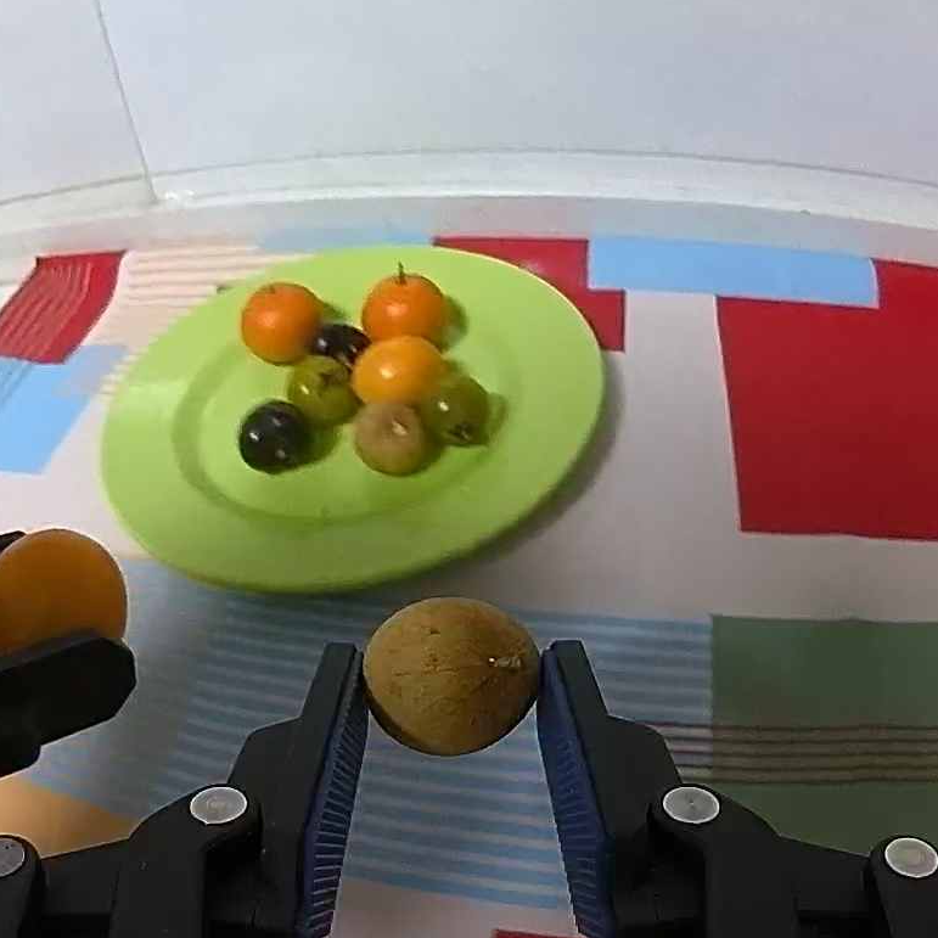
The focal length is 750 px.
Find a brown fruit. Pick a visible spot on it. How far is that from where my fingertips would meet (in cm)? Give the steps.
Where the fingertips would meet: at (458, 667), depth: about 12.9 cm
Brown fruit: at (450, 694), depth: about 10.6 cm
Ahead = object depth - fingertip depth = 10.6 - 12.9 = -2.3 cm
Right of the fingertips: about -0.1 cm
Down from the fingertips: about -0.3 cm
Total distance = sqrt(ahead^2 + right^2 + down^2) = sqrt((-2.3)^2 + (-0.1)^2 + (-0.3)^2) = 2.3 cm
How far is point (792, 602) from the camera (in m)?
0.235
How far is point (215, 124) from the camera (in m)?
0.391
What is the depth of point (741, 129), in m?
0.337
